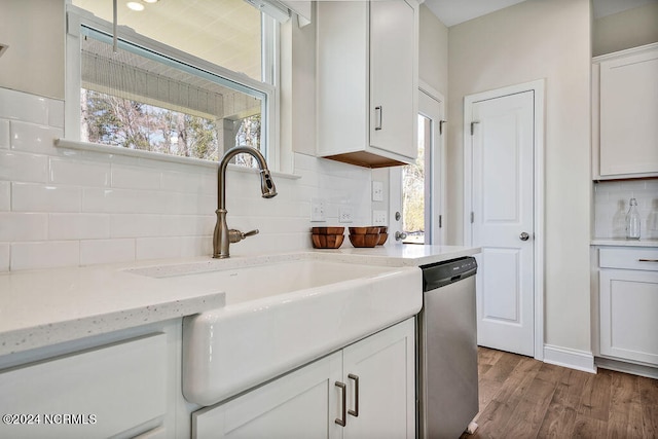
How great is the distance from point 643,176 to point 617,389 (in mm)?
1455

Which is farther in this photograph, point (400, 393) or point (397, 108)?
point (397, 108)

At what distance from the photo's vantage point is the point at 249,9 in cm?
173

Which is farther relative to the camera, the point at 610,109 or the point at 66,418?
the point at 610,109

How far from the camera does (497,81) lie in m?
2.96

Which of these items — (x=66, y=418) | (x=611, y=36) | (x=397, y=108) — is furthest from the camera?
(x=611, y=36)

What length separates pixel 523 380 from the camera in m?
2.34

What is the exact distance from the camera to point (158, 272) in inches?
41.4

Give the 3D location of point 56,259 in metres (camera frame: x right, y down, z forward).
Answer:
(-0.77, 0.11, 1.01)

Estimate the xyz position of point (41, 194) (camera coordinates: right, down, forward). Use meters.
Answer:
(-0.80, -0.07, 1.00)

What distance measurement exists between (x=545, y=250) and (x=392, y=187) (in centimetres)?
129

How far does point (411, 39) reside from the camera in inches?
81.5

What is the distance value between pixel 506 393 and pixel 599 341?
3.05ft

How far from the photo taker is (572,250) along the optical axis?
8.51 ft

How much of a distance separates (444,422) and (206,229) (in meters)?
1.21

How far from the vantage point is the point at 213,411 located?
620 mm

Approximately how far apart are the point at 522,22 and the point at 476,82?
532 millimetres

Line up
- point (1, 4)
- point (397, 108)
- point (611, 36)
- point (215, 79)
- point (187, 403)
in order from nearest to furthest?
1. point (187, 403)
2. point (1, 4)
3. point (215, 79)
4. point (397, 108)
5. point (611, 36)

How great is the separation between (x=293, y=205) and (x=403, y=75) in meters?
0.97

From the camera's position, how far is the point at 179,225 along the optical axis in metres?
1.30

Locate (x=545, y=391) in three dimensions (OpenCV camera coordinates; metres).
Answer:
(1.33, 1.05, 2.20)

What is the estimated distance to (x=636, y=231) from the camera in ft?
8.80

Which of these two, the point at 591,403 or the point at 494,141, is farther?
the point at 494,141
